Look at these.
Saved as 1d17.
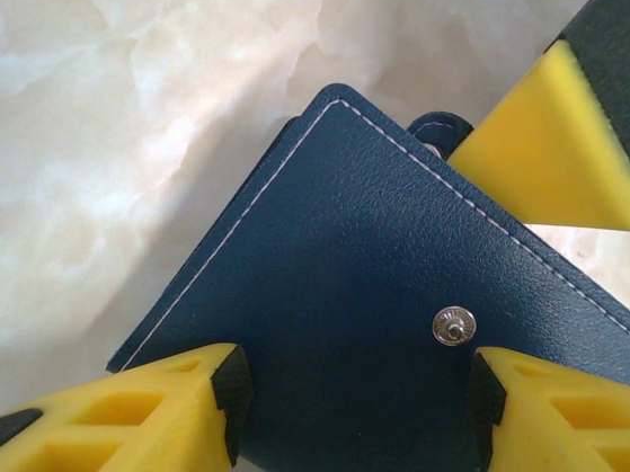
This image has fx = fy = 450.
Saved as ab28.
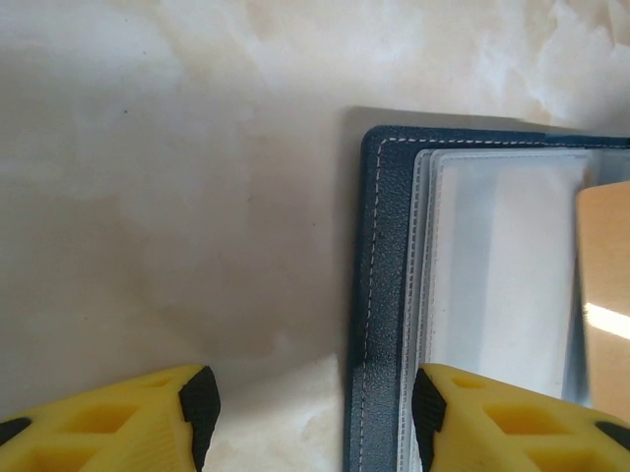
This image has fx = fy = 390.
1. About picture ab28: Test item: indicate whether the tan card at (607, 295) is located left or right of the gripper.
Right
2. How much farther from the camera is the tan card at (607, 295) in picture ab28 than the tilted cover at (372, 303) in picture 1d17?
3.5 cm
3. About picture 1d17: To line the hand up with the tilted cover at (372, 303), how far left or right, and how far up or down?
0.3 cm to the right, 1.4 cm up
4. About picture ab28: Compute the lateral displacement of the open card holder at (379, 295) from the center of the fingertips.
1.8 cm to the right
